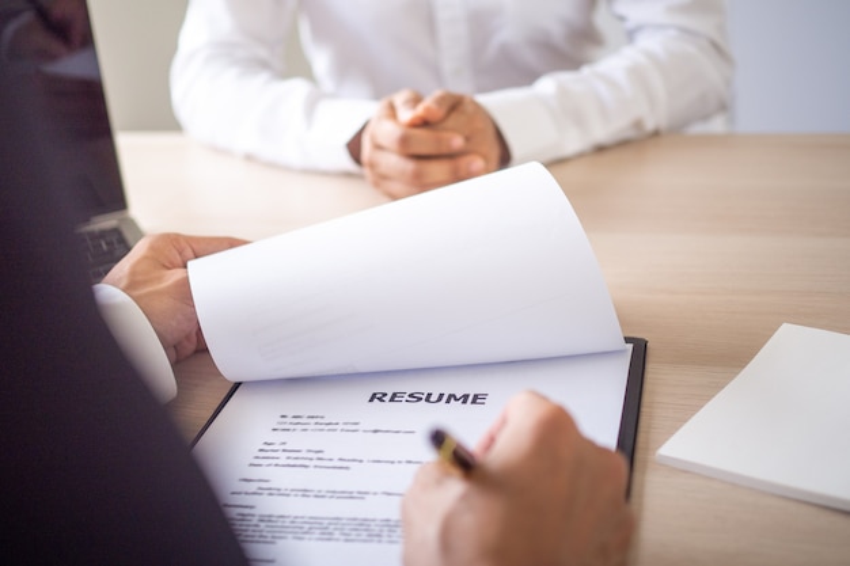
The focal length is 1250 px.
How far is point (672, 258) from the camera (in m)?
0.770
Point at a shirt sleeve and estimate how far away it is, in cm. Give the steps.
Position in the image: (136, 340)
Edges: (101, 284), (173, 398)
Size in pixels = sqrt((173 - 101)**2 + (398 - 284)**2) = 135 px
True size ~ 7.1 cm
Depth = focal length * true size / size in pixels = 1250 * 7.1 / 135 = 65.7 cm
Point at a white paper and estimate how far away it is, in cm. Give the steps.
Position in the image: (413, 285)
Edges: (201, 314), (596, 265)
Size in pixels = sqrt((596 - 201)**2 + (314 - 265)**2) = 398 px
True size ~ 20.7 cm
Depth = focal length * true size / size in pixels = 1250 * 20.7 / 398 = 65.0 cm
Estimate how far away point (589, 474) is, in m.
0.518
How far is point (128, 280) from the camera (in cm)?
70.2
